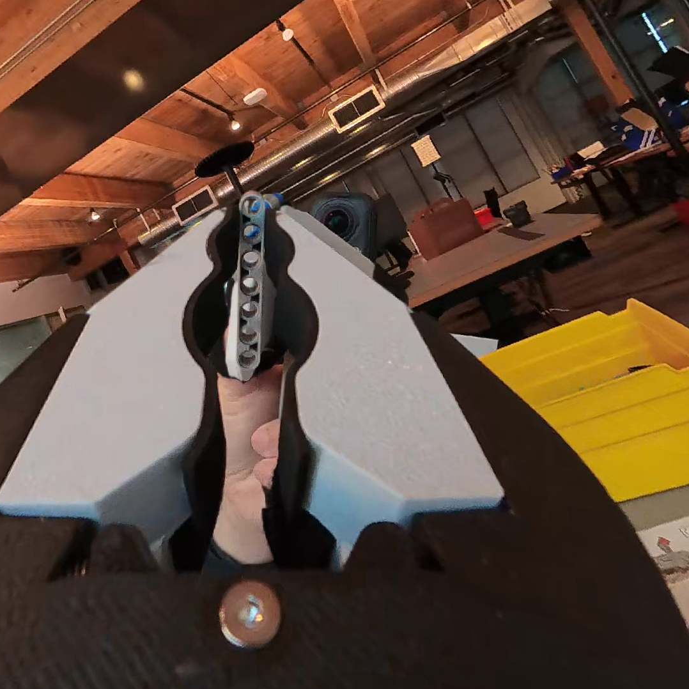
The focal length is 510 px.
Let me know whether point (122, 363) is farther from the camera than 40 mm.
Yes.
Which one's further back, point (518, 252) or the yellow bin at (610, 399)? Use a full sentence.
Between point (518, 252) and the yellow bin at (610, 399), the object deeper in the scene is point (518, 252).
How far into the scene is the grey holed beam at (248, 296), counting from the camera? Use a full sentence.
From where the picture was taken, the grey holed beam at (248, 296) is about 151 mm away.
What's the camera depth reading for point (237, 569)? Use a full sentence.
Along the camera's viewing axis, point (237, 569) is 301 mm out.
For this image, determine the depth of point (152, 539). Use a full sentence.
Point (152, 539) appears at a camera distance of 73 mm.
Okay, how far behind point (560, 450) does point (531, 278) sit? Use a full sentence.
The depth of point (531, 278) exceeds that of point (560, 450) by 3857 mm.
